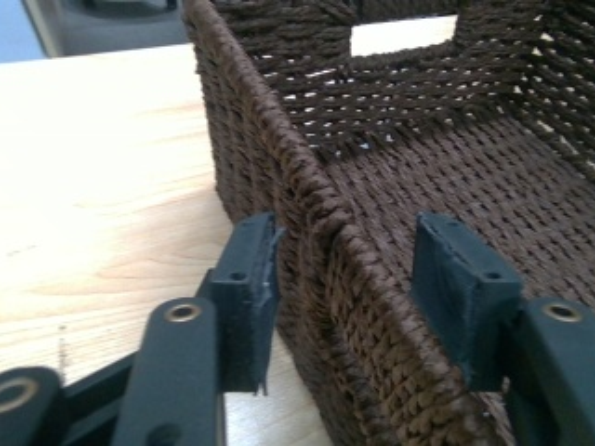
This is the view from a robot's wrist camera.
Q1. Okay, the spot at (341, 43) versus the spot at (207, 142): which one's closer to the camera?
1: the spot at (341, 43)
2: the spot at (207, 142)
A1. 1

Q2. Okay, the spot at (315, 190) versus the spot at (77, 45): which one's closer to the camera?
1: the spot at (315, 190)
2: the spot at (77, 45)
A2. 1

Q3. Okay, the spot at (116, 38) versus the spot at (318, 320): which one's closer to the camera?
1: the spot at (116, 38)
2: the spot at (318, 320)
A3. 2

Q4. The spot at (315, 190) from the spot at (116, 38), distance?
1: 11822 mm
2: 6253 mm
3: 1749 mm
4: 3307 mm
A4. 3

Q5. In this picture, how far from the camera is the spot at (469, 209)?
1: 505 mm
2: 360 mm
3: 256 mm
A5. 3

